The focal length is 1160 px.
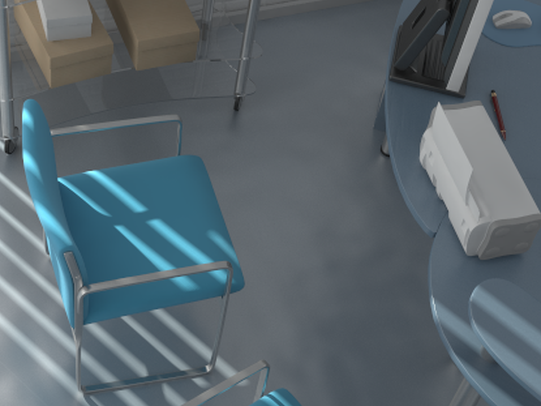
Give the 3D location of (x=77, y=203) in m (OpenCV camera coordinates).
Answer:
(-0.53, 0.00, 3.20)

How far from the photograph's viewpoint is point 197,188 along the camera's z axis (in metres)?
3.28

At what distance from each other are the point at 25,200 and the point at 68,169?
0.62 ft

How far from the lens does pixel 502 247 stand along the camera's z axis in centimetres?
277

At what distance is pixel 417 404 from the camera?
341cm

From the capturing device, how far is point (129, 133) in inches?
154

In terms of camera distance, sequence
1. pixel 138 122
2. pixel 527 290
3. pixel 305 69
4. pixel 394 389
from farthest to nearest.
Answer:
pixel 305 69 > pixel 394 389 > pixel 138 122 > pixel 527 290

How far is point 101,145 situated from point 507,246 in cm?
159

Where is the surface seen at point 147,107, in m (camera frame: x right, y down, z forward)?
(-0.42, -0.33, 3.99)

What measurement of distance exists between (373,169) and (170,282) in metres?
1.14

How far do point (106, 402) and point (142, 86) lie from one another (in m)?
1.14

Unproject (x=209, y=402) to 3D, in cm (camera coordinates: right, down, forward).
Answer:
(-18, 57, 331)

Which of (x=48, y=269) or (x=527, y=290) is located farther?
(x=48, y=269)

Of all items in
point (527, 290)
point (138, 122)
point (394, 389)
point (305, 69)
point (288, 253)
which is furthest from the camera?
point (305, 69)

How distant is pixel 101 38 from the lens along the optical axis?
11.7 ft

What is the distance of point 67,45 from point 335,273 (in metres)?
1.09

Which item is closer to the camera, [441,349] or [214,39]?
[441,349]

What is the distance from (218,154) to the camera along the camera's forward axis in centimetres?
390

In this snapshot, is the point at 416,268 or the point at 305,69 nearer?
the point at 416,268

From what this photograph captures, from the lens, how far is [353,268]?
3.69m

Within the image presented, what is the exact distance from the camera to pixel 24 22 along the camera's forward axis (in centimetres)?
366

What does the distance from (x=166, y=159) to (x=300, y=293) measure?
62cm

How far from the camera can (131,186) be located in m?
3.25
